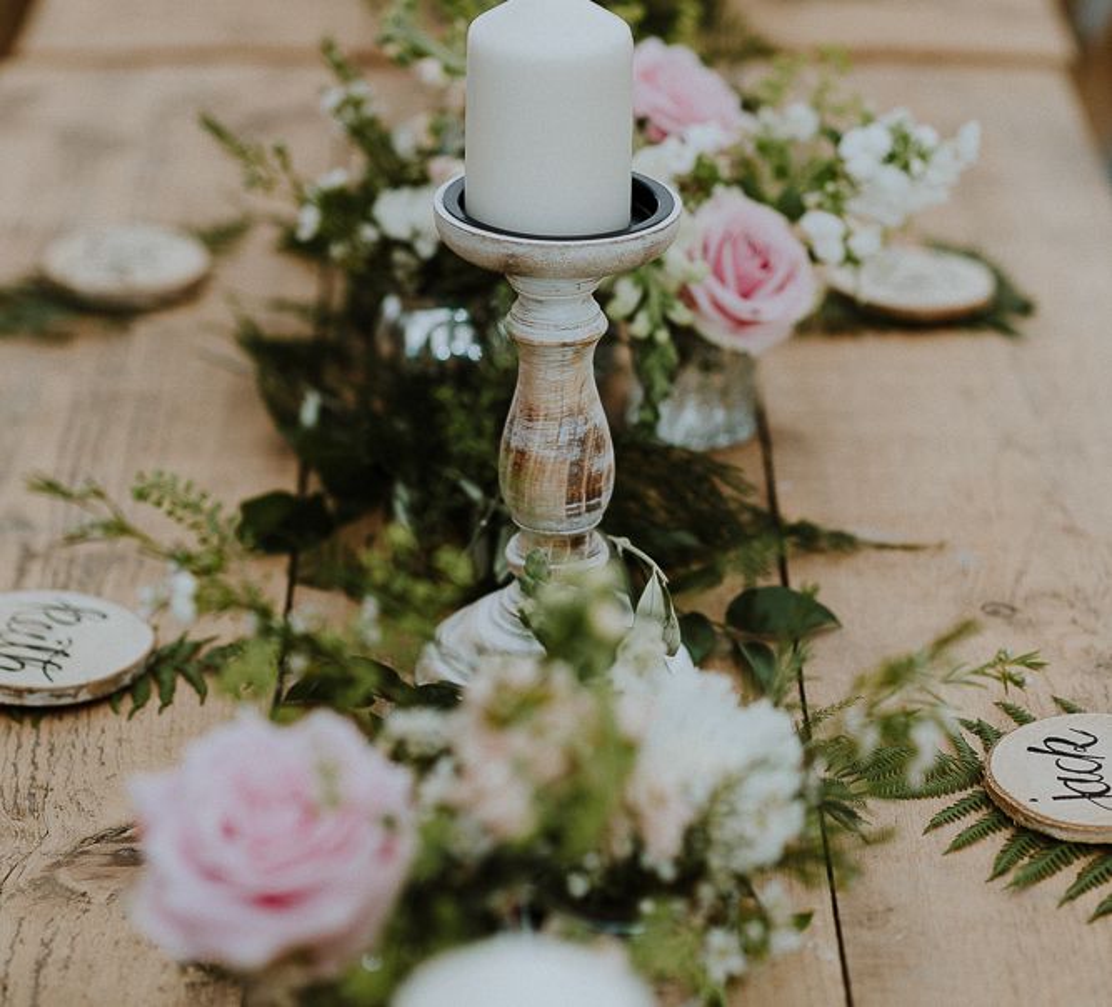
### Before I go further, how long is the round wood coaster at pixel (919, 284)?
9.5 centimeters.

### Is the white flower cluster at pixel (707, 769)'s width bigger than 3.8 centimeters? Reply YES or NO.
YES.

### How long do you think the candle holder dish is?
21.1 centimeters.

### How far is the glass vase at pixel (711, 400) from the pink rose at pixel (272, 846)?
55.5 centimeters.

